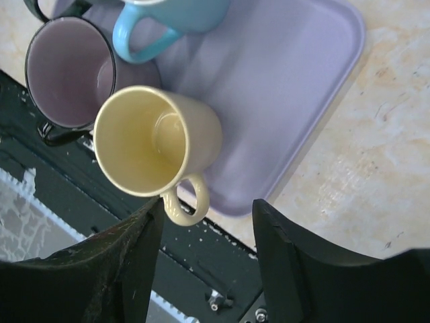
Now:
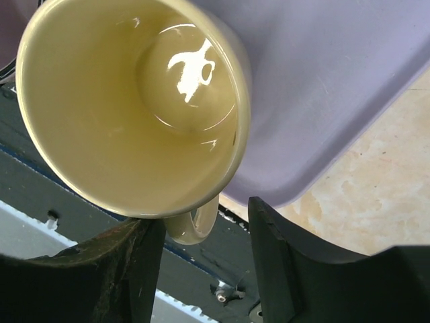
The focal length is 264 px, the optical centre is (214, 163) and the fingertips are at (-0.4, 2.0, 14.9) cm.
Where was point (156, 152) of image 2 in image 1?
[160, 168]
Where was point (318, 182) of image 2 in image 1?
[278, 199]
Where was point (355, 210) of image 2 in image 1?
[309, 221]
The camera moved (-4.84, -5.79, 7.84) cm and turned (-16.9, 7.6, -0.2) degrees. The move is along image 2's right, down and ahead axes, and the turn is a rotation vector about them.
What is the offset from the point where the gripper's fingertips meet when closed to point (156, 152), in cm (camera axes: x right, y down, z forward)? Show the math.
Same point in image 1: (160, 168)
Lens distortion: small
Without the rotation = (160, 168) rotated by (16.9, -7.6, 0.2) degrees = (119, 86)
Shift in y = 86 - 152 = -66 px
Pixels from centre = 86 - 163 = -77 px
Depth = (focal length × move down - pixels from centre × move ahead) / shift = (264 × (-5.79) - (-77) × 7.84) / (-66) = (-1528.56 - (-603.68)) / (-66) = -924.88 / (-66) = 14.0 cm
Right of the camera = (x - centre x) × depth / focal length = (156 - 214) × 14.0 / 264 = -3.1 cm
Down from the camera = (y - centre y) × depth / focal length = (152 - 163) × 14.0 / 264 = -0.6 cm
Offset = (right, down, depth) - fingertips = (-3.1, -0.6, 14.0) - (-0.4, 2.0, 14.9) = (-2.7, -2.6, -0.9) cm
Between the fingers? no
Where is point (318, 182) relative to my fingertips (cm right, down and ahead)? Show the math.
Same point in image 1: (278, 199)
Lens distortion: small
Without the rotation = (278, 199) rotated by (16.9, -7.6, 0.2) degrees = (242, 121)
Shift in x = 242 - 318 = -76 px
Pixels from centre = 242 - 214 = 28 px
Depth = (focal length × move right - pixels from centre × move ahead) / shift = (264 × (-4.84) - 28 × 7.84) / (-76) = (-1277.76 - 219.52) / (-76) = -1497.28 / (-76) = 19.7 cm
Right of the camera = (x - centre x) × depth / focal length = (318 - 214) × 19.7 / 264 = 7.8 cm
Down from the camera = (y - centre y) × depth / focal length = (182 - 163) × 19.7 / 264 = 1.4 cm
Offset = (right, down, depth) - fingertips = (7.8, 1.4, 19.7) - (-0.4, 2.0, 14.9) = (8.2, -0.6, 4.8) cm
Between the fingers? no
